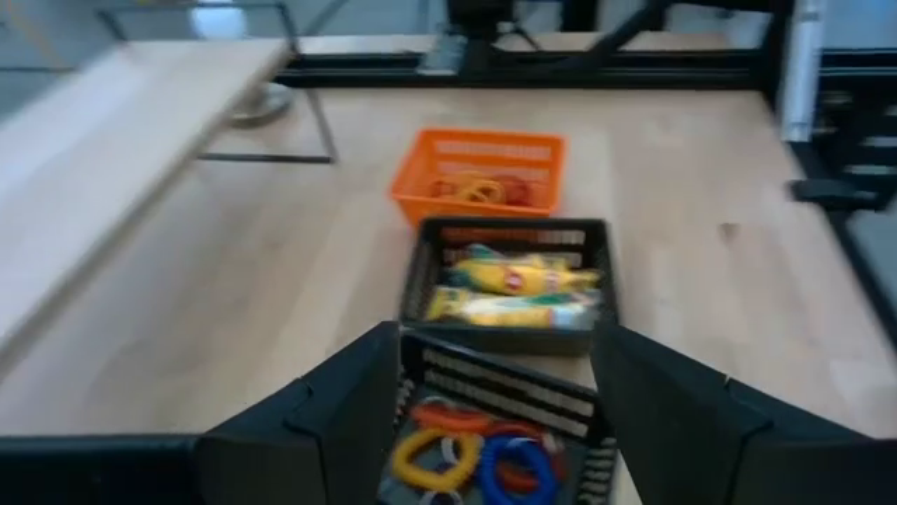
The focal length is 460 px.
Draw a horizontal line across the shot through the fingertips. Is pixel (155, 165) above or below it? Pixel (155, 165) appears above the fingertips in the shot.
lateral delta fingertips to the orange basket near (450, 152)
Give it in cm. 1.4 cm to the left, roughly.
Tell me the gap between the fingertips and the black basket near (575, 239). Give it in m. Estimated at 0.285 m.
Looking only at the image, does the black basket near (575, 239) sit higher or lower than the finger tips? The black basket near (575, 239) is higher in the image.
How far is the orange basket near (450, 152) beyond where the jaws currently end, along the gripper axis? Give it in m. Approximately 0.397 m.
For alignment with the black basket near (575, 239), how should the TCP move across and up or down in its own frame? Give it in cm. Move 9.1 cm to the right and 5.9 cm down.
